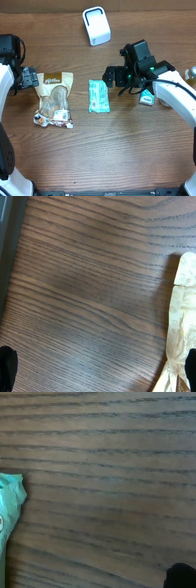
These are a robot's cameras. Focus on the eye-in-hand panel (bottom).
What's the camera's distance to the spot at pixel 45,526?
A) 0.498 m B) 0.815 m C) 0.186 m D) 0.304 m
C) 0.186 m
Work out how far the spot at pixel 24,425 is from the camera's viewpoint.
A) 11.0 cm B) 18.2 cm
B) 18.2 cm
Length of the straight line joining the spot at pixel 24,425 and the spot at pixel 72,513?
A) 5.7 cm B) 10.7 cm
A) 5.7 cm
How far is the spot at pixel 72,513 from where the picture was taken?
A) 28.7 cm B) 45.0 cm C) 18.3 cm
C) 18.3 cm
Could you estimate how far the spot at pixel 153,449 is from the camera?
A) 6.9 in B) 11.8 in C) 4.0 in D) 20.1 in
A) 6.9 in
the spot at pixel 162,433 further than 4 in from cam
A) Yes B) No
A) Yes
